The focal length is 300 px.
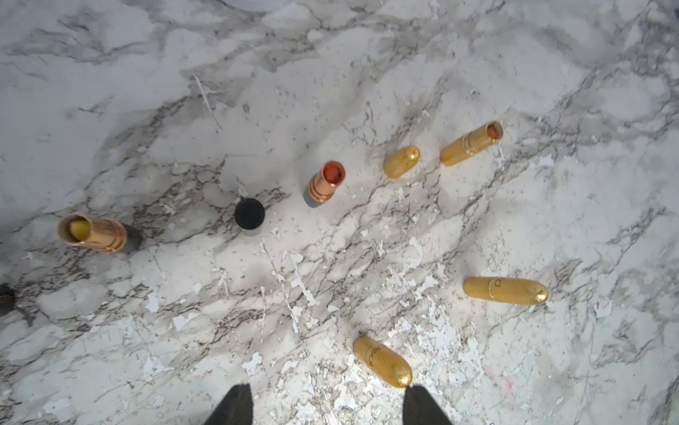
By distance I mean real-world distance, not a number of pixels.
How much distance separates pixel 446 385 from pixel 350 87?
0.260m

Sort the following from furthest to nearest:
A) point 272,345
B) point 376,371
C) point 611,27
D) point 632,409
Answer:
point 611,27 > point 632,409 > point 272,345 > point 376,371

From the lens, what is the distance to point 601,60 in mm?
372

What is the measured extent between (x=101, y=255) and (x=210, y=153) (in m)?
0.102

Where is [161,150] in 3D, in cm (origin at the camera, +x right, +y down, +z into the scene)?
(-13.6, -4.4, 22.5)

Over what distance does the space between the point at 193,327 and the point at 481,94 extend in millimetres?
331

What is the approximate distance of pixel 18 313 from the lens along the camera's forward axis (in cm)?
18.6

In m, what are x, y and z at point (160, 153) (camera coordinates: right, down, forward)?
(-0.137, -0.042, 0.224)

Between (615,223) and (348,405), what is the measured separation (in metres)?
0.340

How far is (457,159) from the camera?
0.278 m

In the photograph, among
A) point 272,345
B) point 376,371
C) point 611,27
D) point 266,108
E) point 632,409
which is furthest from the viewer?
point 611,27

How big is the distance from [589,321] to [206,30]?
44.2 centimetres

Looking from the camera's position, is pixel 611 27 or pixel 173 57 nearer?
pixel 173 57

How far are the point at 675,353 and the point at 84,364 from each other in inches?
22.24

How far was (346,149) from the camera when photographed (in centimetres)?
26.7

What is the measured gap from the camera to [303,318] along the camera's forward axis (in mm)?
236

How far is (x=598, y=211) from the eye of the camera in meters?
0.340

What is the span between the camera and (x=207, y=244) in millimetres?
225

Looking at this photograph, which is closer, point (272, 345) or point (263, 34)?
point (272, 345)

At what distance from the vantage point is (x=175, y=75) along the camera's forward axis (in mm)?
236

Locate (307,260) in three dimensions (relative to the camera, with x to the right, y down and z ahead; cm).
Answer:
(-2.7, 3.8, 24.4)

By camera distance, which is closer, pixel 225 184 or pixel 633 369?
pixel 225 184

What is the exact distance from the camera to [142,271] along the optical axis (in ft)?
0.687
